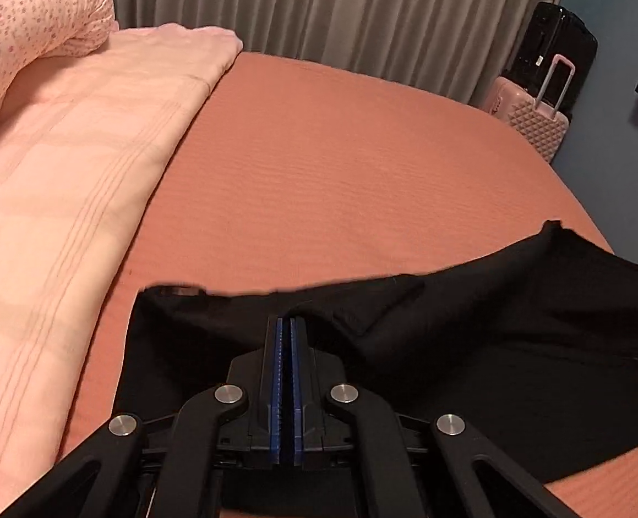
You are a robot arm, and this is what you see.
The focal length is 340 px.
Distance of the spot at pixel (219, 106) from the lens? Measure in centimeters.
62.5 centimeters.
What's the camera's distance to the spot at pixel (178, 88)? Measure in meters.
0.558 meters.
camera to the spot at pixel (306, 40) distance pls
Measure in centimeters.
125.6 centimeters.
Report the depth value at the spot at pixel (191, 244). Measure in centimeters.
36.9 centimeters.
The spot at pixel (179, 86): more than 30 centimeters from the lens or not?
Yes.
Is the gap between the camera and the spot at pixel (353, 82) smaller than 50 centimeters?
No.
